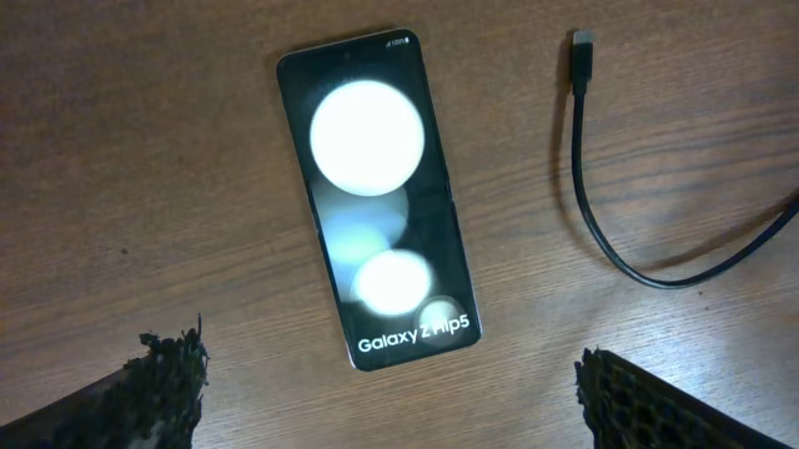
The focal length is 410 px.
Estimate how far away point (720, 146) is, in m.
0.22
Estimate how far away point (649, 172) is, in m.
0.22
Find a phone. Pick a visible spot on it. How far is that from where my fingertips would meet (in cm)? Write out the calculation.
Where the fingertips would meet: at (396, 368), depth ≈ 9.5 cm
Phone: at (353, 81), depth ≈ 19.6 cm
Ahead = object depth − fingertip depth = 19.6 − 9.5 = 10.1 cm
Right of the fingertips ≈ -2.1 cm
Down from the fingertips ≈ -10.3 cm
Straight-line distance = √(ahead² + right² + down²) = √(10.1² + (-2.1)² + (-10.3)²) = 14.6 cm
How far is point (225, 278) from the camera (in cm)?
21.1
